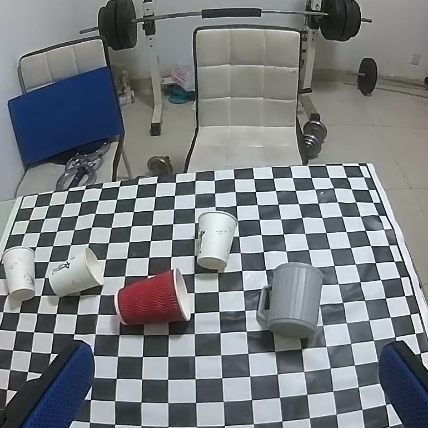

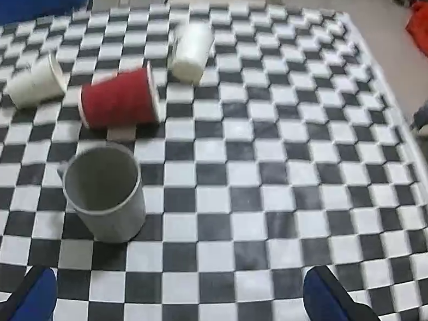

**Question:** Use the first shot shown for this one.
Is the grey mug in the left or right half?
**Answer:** right

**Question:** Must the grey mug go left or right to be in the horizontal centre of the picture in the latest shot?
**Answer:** right

